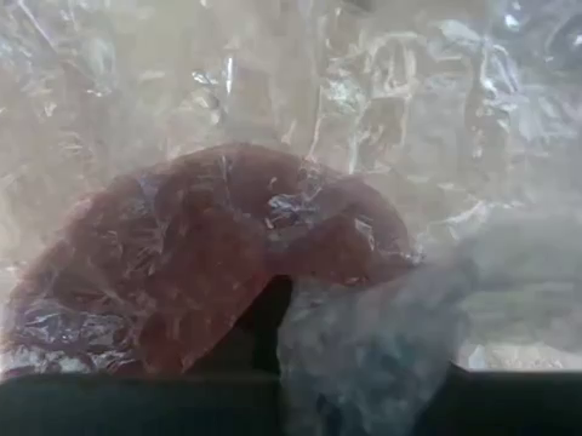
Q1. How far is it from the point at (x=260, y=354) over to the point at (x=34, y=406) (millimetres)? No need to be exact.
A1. 35 mm

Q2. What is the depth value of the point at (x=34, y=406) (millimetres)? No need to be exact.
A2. 32 mm

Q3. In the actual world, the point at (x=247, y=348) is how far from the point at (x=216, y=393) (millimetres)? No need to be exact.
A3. 30 mm

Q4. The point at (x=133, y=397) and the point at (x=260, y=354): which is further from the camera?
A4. the point at (x=260, y=354)

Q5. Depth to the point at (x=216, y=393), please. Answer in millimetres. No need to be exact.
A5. 33 mm

